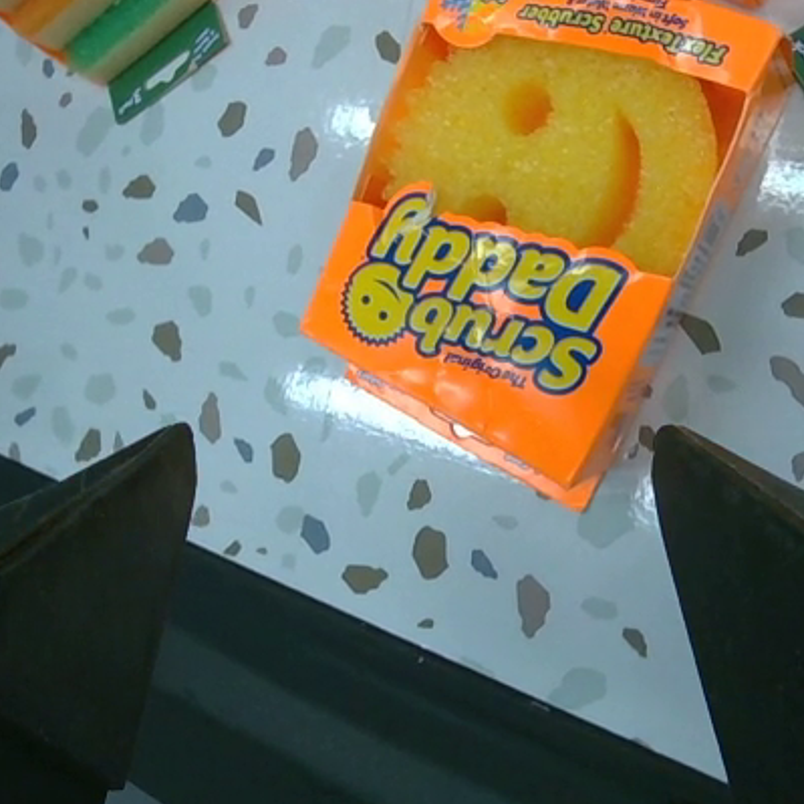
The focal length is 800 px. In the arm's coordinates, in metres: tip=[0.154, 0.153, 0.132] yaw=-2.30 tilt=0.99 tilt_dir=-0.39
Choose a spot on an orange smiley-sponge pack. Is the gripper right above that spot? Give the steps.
Orange smiley-sponge pack: at (581, 115)
Spot straight below the gripper: (557, 424)
Offset right in the picture ≈ 0.008 m
Offset up in the picture ≈ 0.086 m
Picture right, in the arm's axes = (cos(yaw), sin(yaw)) = (cos(-2.30), sin(-2.30)) = (-0.666, -0.746)
Picture up, in the arm's axes = (-sin(yaw), cos(yaw)) = (0.746, -0.666)
Move = offset right × picture right + offset up × picture up = 0.008 × (-0.666, -0.746) + 0.086 × (0.746, -0.666) = (0.059, -0.063) m
Target = tip + move = (0.154, 0.153) + (0.059, -0.063) = (0.213, 0.090) m
Length of the move = √(0.059² + (-0.063)²) = 0.086 m
Lined up (within 0.02 m)? 0.086 ≥ 0.02, so no
